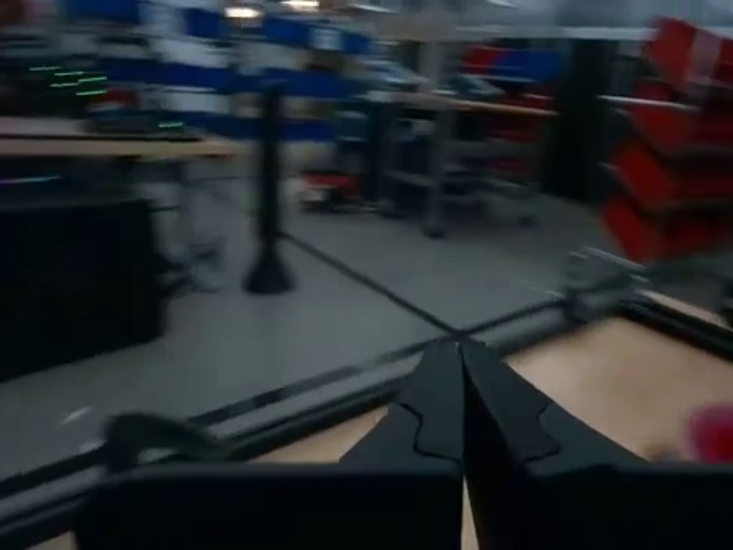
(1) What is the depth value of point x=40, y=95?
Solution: 2.57 m.
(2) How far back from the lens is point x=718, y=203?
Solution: 2.79 m.
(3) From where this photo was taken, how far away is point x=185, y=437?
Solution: 0.42 m.
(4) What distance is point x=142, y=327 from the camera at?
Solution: 2.04 m.
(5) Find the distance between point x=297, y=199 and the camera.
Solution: 4.26 m.
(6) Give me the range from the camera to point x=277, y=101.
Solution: 2.37 m.
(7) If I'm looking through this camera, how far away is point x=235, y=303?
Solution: 2.50 m.
